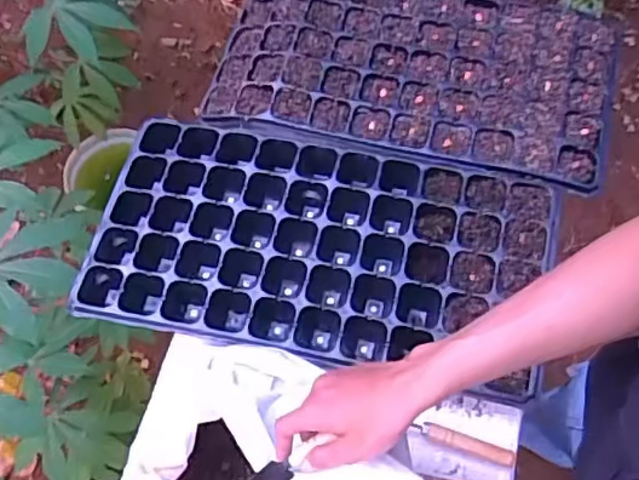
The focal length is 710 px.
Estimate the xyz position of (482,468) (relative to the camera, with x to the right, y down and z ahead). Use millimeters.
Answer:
(171, 239, 748)

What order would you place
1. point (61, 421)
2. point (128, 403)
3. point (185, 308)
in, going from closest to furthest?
point (185, 308), point (61, 421), point (128, 403)

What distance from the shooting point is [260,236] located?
34.72 inches

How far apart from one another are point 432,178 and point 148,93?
3.644 ft

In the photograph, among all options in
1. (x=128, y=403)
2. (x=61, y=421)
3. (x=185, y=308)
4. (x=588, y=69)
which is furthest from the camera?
(x=128, y=403)

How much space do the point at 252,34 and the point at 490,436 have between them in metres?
0.620

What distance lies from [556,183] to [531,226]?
2.85 inches

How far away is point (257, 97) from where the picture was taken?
0.940m

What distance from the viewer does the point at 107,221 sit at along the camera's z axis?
34.36 inches

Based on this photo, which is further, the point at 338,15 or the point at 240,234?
the point at 338,15

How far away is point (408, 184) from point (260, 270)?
0.693ft

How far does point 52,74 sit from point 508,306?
140.4 cm

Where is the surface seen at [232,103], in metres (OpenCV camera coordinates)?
(-0.115, -0.181, 0.947)

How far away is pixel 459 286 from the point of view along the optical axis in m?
0.807

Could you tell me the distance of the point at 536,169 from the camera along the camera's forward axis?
0.872m

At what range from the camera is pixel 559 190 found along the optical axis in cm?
85.5

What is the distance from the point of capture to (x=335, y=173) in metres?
0.885

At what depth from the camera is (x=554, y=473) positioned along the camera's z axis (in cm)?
141.3

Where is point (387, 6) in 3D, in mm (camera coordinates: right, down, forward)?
(97, -329, 998)

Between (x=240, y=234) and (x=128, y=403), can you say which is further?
(x=128, y=403)

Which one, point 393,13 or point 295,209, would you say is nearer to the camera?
point 295,209

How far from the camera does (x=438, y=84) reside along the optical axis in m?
0.936

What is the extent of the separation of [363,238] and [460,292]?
13.0cm
